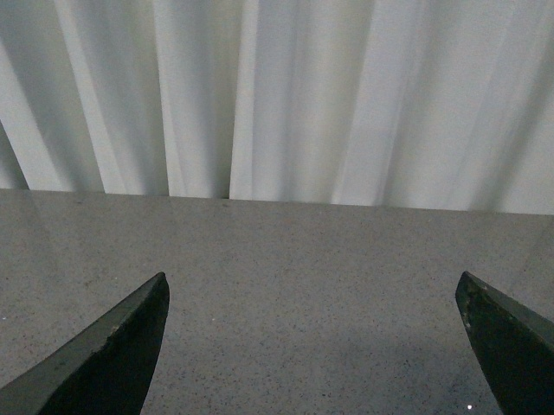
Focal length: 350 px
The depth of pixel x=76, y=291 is 46.5 cm.
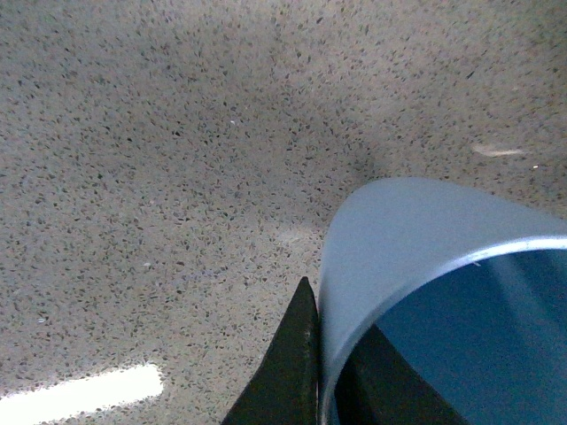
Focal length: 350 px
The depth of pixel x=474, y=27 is 20.0 cm.
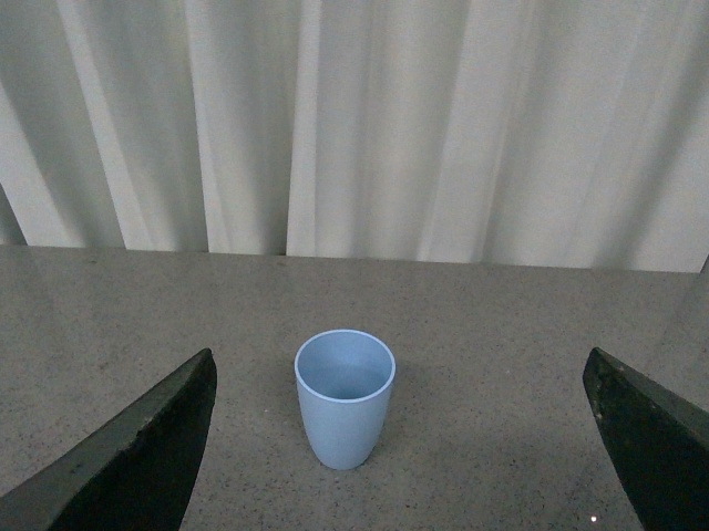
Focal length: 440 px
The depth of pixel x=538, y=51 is 52.2 cm.
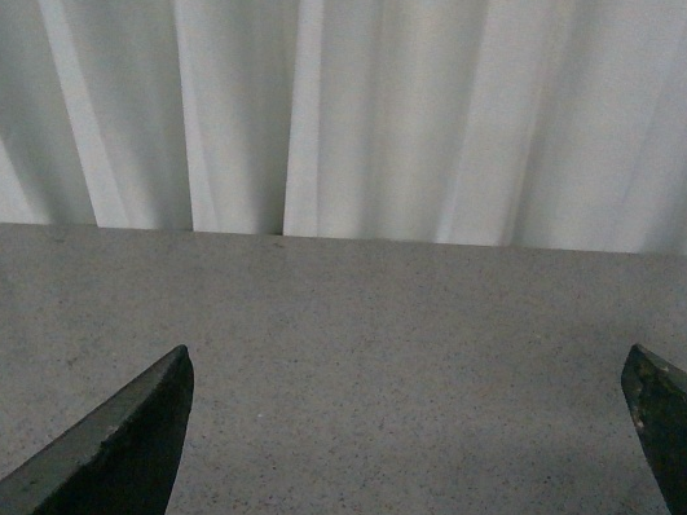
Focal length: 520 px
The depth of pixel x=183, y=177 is 68.9 cm.
